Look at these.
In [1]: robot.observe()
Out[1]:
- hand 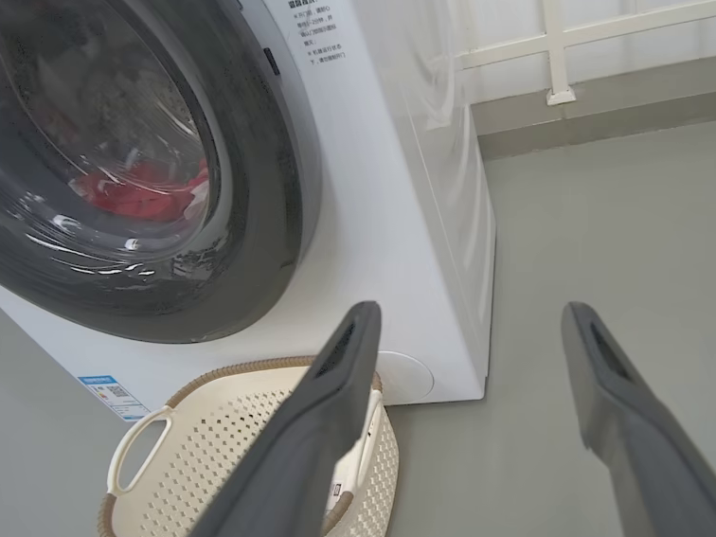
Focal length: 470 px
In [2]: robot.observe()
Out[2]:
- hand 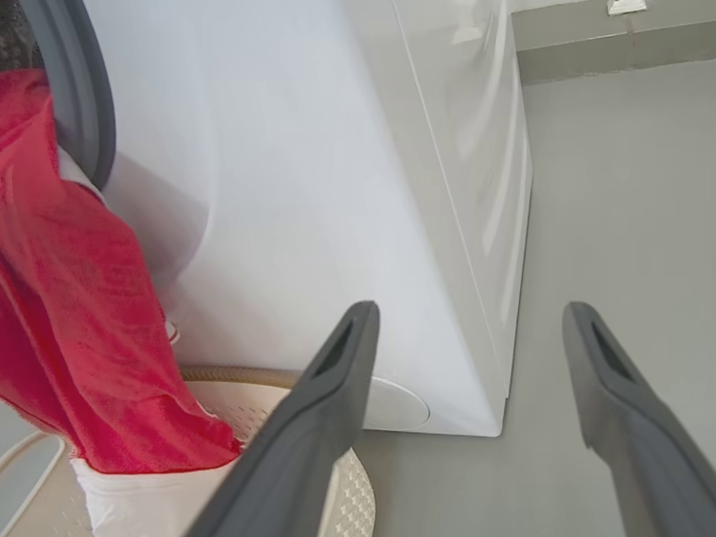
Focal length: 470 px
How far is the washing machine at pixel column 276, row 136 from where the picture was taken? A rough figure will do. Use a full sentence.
The washing machine at pixel column 276, row 136 lies at roughly 244 mm from the camera.
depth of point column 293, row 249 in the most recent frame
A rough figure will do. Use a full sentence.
The camera is separated from point column 293, row 249 in the most recent frame by 303 mm.
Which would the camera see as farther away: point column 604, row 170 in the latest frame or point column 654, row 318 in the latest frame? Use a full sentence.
Comparing point column 604, row 170 in the latest frame with point column 654, row 318 in the latest frame, the object at greater depth is point column 604, row 170 in the latest frame.
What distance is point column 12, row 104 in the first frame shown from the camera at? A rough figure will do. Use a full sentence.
Point column 12, row 104 in the first frame shown lies at roughly 600 mm from the camera.
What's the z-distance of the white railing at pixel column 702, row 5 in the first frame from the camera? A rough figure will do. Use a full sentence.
Along the camera's viewing axis, the white railing at pixel column 702, row 5 in the first frame is 984 mm out.
